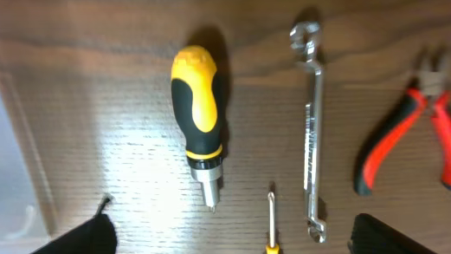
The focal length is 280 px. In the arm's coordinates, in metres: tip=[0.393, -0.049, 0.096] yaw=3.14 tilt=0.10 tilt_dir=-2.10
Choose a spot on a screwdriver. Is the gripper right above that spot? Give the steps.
Screwdriver: at (196, 84)
Going straight down, the gripper lands at: (224, 131)
Error right in the image ≈ -0.016 m
Error up in the image ≈ 0.038 m
Image right, in the arm's axes = (cos(yaw), sin(yaw)) = (cos(3.14), sin(3.14)) = (-1.000, 0.002)
Image up, in the arm's axes = (-sin(yaw), cos(yaw)) = (-0.002, -1.000)
Move = error right × image right + error up × image up = -0.016 × (-1.000, 0.002) + 0.038 × (-0.002, -1.000) = (0.016, -0.038) m
New position = tip + move = (0.393, -0.049) + (0.016, -0.038) = (0.409, -0.087) m
Length of the move = √(0.016² + (-0.038)²) = 0.041 m
Lined up (within 0.02 m)? 0.041 ≥ 0.02, so no
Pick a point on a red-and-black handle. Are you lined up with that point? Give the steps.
Red-and-black handle: at (409, 109)
Going straight down, the gripper lands at: (224, 131)
Error right in the image ≈ 0.123 m
Error up in the image ≈ 0.018 m
Image right, in the arm's axes = (cos(yaw), sin(yaw)) = (cos(3.14), sin(3.14)) = (-1.000, 0.002)
Image up, in the arm's axes = (-sin(yaw), cos(yaw)) = (-0.002, -1.000)
Move = error right × image right + error up × image up = 0.123 × (-1.000, 0.002) + 0.018 × (-0.002, -1.000) = (-0.123, -0.018) m
New position = tip + move = (0.393, -0.049) + (-0.123, -0.018) = (0.270, -0.067) m
Length of the move = √((-0.123)² + (-0.018)²) = 0.124 m
Lined up (within 0.02 m)? 0.124 ≥ 0.02, so no
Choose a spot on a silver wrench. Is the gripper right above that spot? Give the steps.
Silver wrench: at (306, 31)
Going straight down, the gripper lands at: (224, 131)
Error right in the image ≈ 0.051 m
Error up in the image ≈ 0.066 m
Image right, in the arm's axes = (cos(yaw), sin(yaw)) = (cos(3.14), sin(3.14)) = (-1.000, 0.002)
Image up, in the arm's axes = (-sin(yaw), cos(yaw)) = (-0.002, -1.000)
Move = error right × image right + error up × image up = 0.051 × (-1.000, 0.002) + 0.066 × (-0.002, -1.000) = (-0.051, -0.066) m
New position = tip + move = (0.393, -0.049) + (-0.051, -0.066) = (0.342, -0.115) m
Length of the move = √((-0.051)² + (-0.066)²) = 0.083 m
Lined up (within 0.02 m)? 0.083 ≥ 0.02, so no
